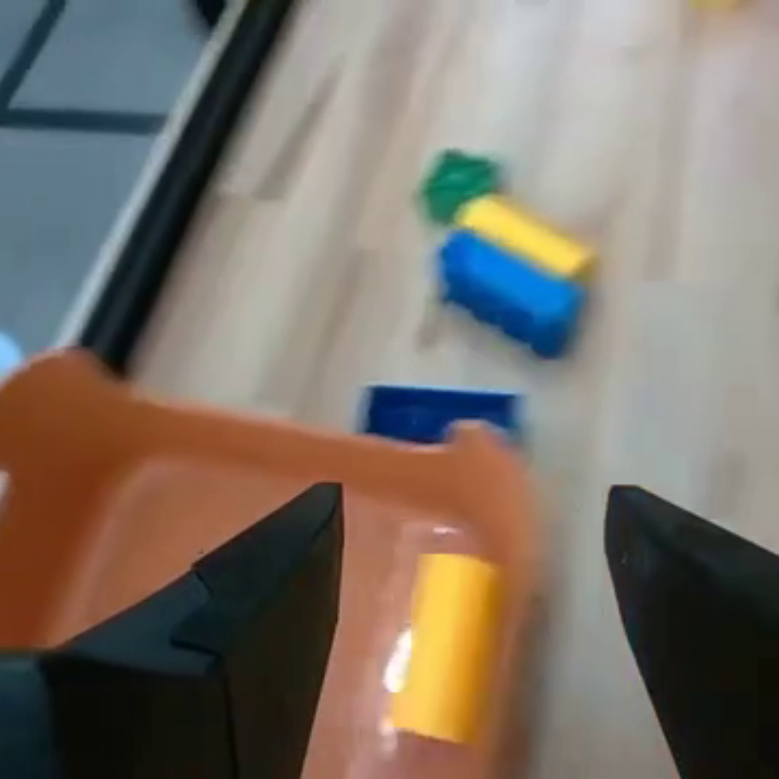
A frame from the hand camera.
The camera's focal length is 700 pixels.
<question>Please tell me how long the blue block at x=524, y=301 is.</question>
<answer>2.5 inches</answer>
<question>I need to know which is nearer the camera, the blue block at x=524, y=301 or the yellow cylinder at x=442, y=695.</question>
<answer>The yellow cylinder</answer>
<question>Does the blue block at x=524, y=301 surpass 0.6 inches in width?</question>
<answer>Yes</answer>
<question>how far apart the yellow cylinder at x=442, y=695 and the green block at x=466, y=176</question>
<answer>9.1 inches</answer>
